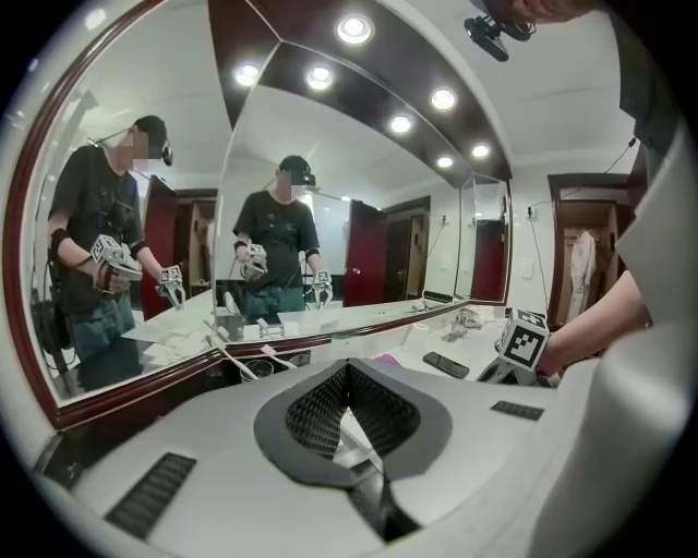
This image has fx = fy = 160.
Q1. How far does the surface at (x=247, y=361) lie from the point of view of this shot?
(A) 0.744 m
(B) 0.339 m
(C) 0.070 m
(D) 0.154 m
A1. (B) 0.339 m

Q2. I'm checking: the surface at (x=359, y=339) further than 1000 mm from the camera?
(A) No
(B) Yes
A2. (A) No

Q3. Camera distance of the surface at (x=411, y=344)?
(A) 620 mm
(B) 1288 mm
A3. (A) 620 mm

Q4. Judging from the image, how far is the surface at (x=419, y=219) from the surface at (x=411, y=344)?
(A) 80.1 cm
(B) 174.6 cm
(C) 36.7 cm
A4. (B) 174.6 cm

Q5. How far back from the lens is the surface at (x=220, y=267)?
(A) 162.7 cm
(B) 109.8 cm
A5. (A) 162.7 cm

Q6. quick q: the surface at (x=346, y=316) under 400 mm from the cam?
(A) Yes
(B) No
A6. (B) No

